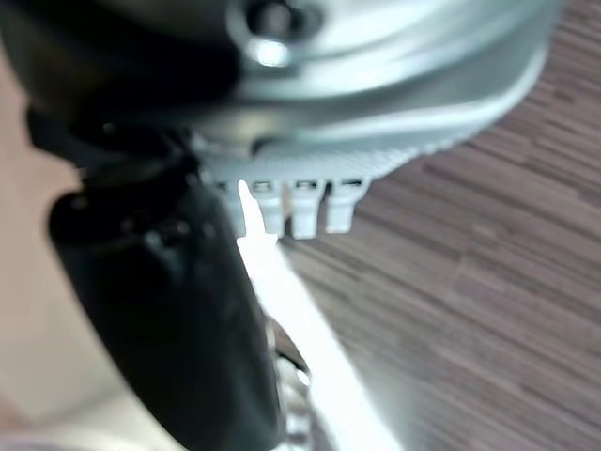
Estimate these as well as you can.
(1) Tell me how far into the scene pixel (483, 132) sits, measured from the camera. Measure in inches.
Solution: 29.9 inches
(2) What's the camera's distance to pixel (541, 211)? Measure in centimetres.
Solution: 67.2 centimetres
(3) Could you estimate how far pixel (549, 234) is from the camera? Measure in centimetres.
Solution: 65.1 centimetres
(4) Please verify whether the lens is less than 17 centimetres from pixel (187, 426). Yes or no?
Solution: yes
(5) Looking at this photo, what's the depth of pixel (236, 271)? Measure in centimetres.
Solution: 6.7 centimetres
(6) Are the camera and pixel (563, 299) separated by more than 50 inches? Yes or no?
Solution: no
